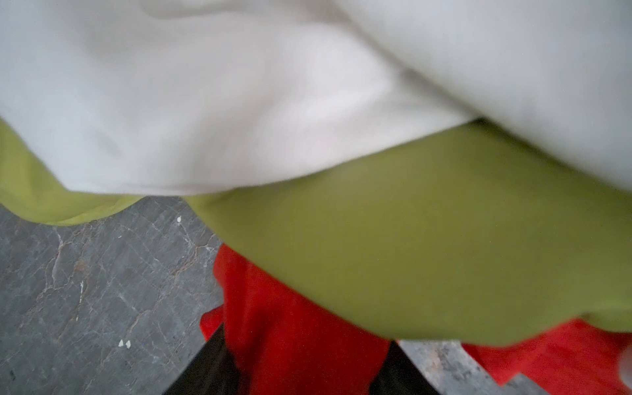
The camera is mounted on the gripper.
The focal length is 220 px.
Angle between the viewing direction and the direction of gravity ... 8°
